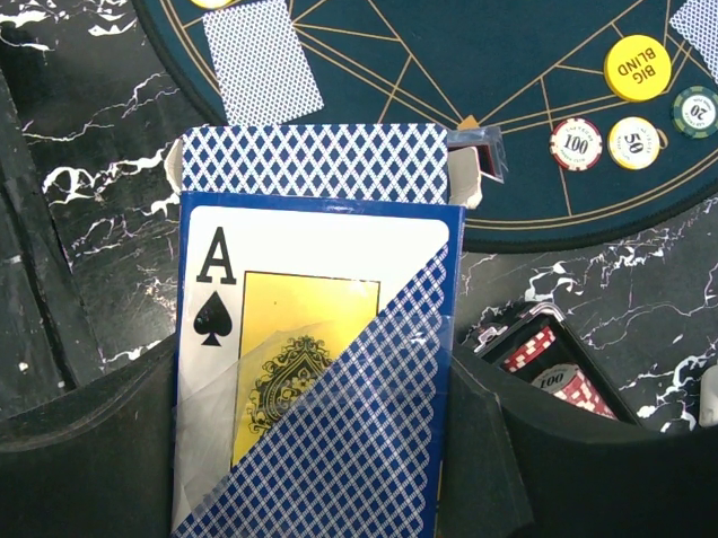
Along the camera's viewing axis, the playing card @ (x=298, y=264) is 112 mm out.
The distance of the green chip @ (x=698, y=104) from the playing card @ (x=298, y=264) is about 418 mm.
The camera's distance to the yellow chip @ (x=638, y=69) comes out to 370 mm.
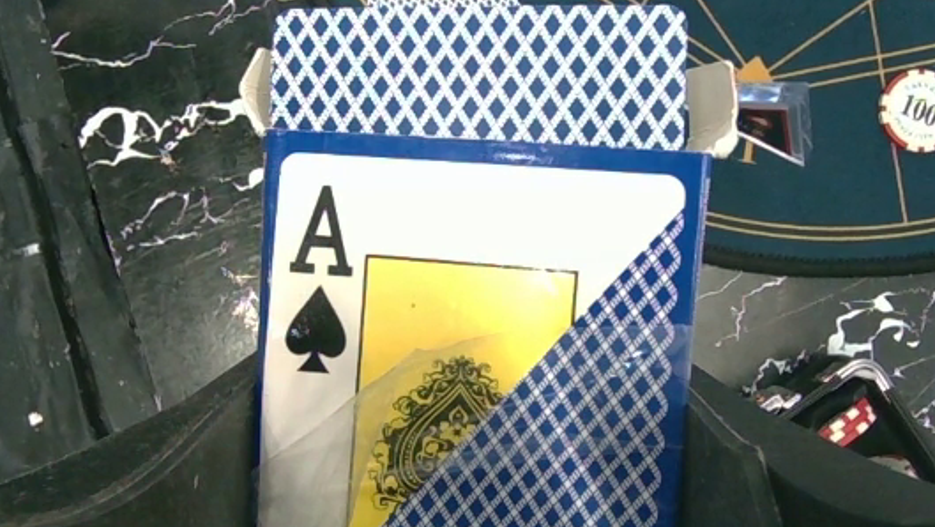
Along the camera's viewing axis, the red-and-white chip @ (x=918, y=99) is 367 mm out.
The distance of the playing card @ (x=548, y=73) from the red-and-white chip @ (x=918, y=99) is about 329 mm.
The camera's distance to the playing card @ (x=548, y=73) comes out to 112 mm.
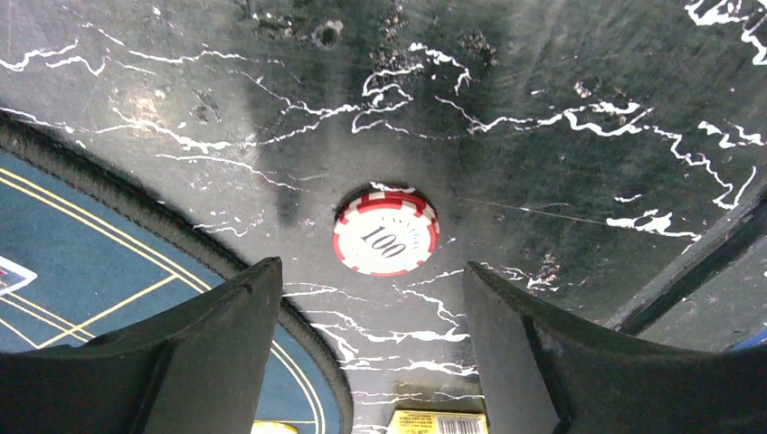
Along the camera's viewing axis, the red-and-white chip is 143 mm out.
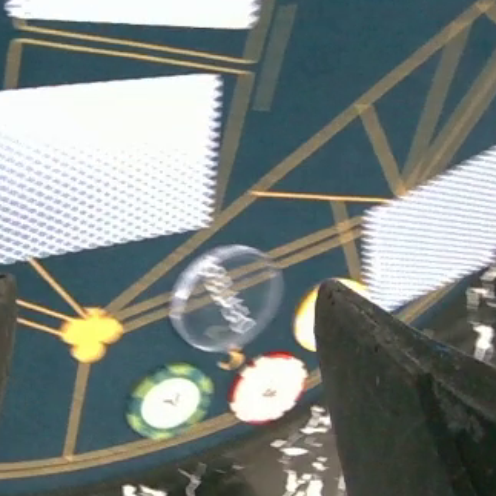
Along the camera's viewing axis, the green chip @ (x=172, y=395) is 302 mm out.
